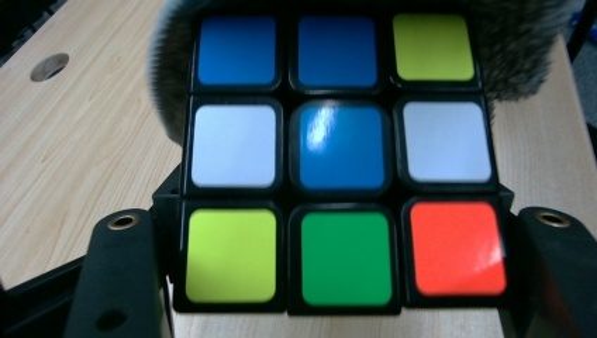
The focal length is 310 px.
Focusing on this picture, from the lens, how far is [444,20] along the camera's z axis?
0.07 meters

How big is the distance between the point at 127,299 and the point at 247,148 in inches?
1.50

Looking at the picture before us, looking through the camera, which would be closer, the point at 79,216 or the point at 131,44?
the point at 79,216

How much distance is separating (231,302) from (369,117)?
0.169 ft

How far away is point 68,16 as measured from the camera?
42.8 centimetres

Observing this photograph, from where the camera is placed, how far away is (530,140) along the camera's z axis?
0.638 ft

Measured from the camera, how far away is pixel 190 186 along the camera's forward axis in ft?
0.23

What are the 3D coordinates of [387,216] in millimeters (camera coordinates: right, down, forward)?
(20, 10, 67)

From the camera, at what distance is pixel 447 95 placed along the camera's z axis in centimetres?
7.3

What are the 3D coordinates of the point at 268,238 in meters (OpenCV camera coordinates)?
(-0.007, 0.015, 0.068)

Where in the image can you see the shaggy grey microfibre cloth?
[525,49]

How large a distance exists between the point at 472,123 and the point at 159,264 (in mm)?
77

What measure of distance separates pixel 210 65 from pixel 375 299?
66 mm

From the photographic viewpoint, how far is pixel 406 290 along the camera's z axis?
0.06 metres

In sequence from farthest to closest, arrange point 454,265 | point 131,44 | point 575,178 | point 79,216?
point 131,44 > point 79,216 > point 575,178 > point 454,265

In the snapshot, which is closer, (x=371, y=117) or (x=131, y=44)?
(x=371, y=117)

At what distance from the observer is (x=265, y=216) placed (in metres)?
0.07

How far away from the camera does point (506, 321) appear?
0.229ft
